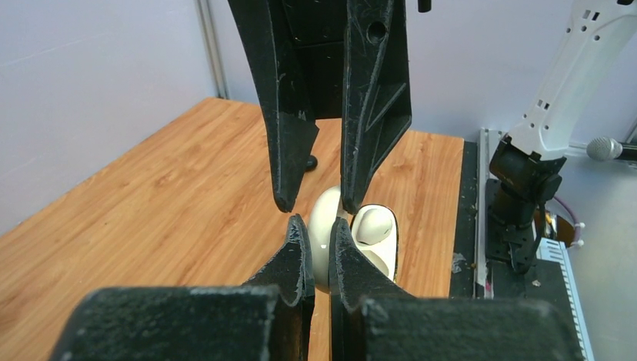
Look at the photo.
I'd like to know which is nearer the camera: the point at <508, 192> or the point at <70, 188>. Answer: the point at <508, 192>
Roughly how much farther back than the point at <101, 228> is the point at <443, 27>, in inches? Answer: 5 inches
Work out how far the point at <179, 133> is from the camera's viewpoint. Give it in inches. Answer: 32 inches
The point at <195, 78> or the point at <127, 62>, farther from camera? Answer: the point at <195, 78>
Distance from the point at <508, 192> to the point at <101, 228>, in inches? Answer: 26 inches
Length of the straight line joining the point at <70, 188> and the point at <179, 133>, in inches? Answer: 10 inches
